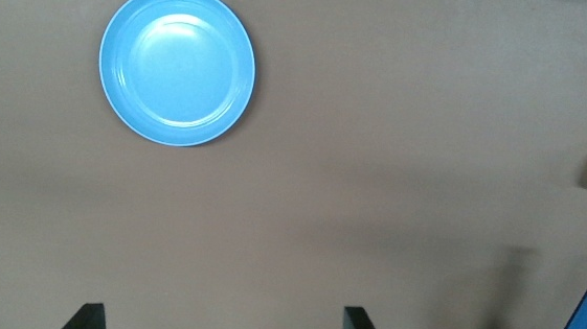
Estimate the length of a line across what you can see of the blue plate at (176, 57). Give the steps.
True size: about 19.7 cm
Opposite edges: (109, 100), (245, 31)
Size in the image = sqrt((245 - 109)^2 + (100 - 31)^2) = 153 px
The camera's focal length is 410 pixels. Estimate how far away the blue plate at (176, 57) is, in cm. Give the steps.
Depth = focal length * true size / size in the image = 410 * 19.7 / 153 = 52.8 cm
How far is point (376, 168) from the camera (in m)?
0.553
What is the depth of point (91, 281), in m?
0.618
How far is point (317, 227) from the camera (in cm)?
57.9
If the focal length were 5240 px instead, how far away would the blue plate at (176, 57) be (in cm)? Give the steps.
Depth = focal length * true size / size in the image = 5240 * 19.7 / 153 = 674.7 cm
